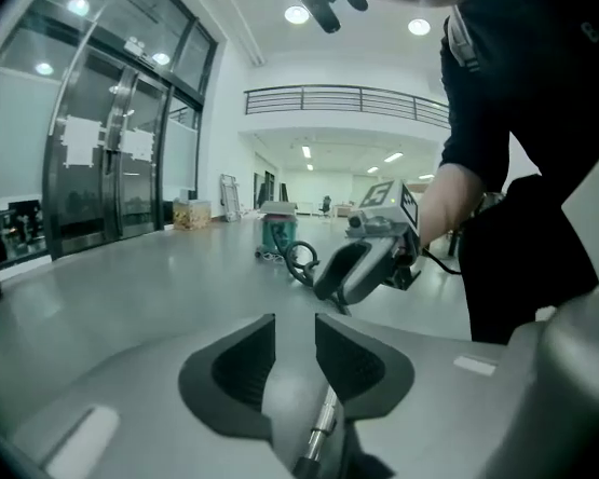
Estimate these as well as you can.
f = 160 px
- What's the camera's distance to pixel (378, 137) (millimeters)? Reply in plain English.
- Pixel (378, 137) lies at roughly 3464 mm from the camera.
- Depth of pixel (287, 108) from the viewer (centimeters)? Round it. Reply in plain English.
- The camera is separated from pixel (287, 108) by 344 cm.
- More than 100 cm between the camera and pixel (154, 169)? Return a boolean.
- true
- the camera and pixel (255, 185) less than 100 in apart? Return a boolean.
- false
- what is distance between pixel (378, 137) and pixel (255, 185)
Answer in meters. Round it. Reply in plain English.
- The Euclidean distance from pixel (378, 137) to pixel (255, 185) measures 4.17 m.
